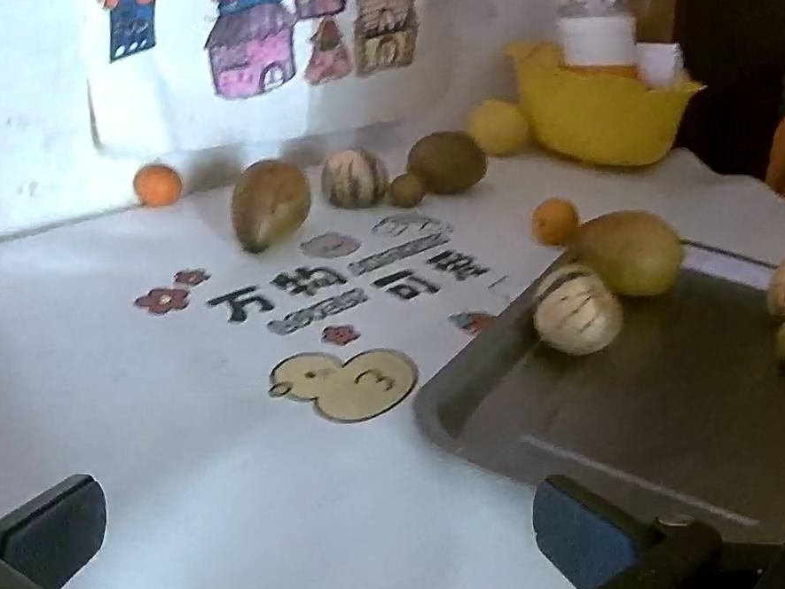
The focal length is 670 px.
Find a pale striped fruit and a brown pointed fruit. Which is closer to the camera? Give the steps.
Pale striped fruit: at (354, 176), depth ≈ 49.6 cm
Brown pointed fruit: at (270, 215), depth ≈ 42.6 cm
Comparison: 42.6 < 49.6
Closer to the camera: brown pointed fruit
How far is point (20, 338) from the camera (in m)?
0.348
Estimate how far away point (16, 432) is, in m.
0.284
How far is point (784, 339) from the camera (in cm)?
31.0
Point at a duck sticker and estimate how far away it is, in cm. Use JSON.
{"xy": [343, 385], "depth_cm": 32.0}
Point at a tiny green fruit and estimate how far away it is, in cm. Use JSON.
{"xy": [407, 190], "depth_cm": 51.0}
